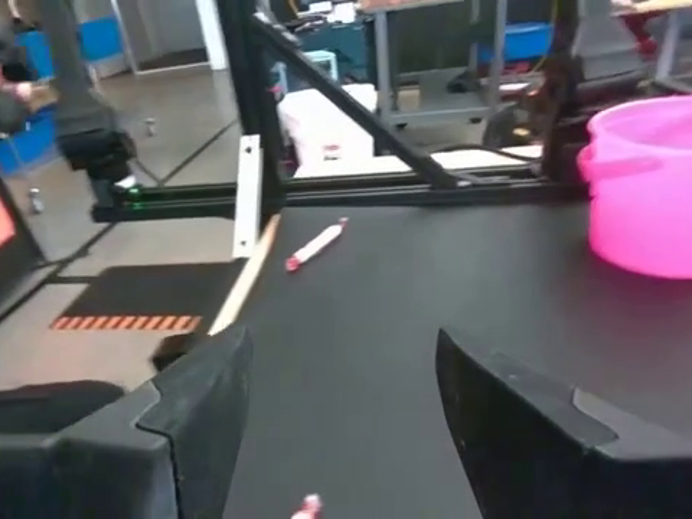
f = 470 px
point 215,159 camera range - 3367 millimeters
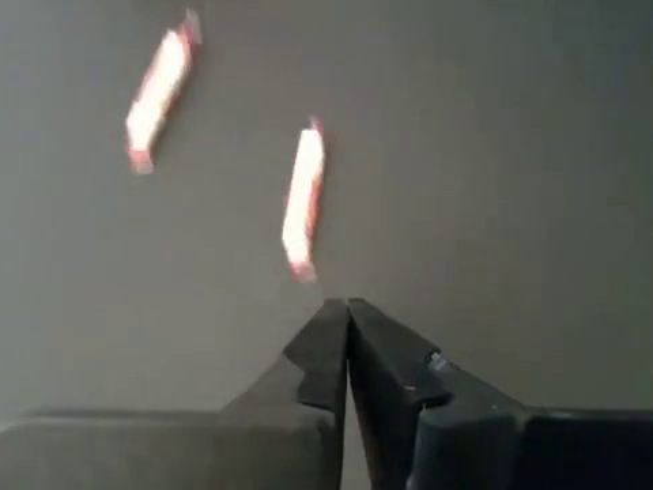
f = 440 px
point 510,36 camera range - 241 millimeters
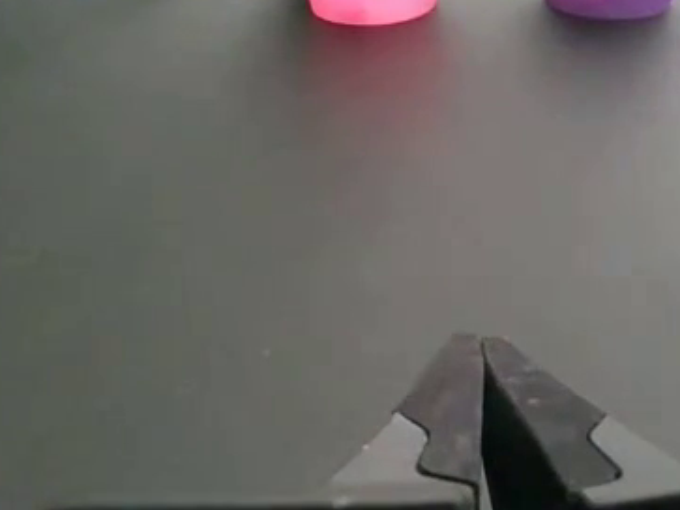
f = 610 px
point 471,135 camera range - 355 millimeters
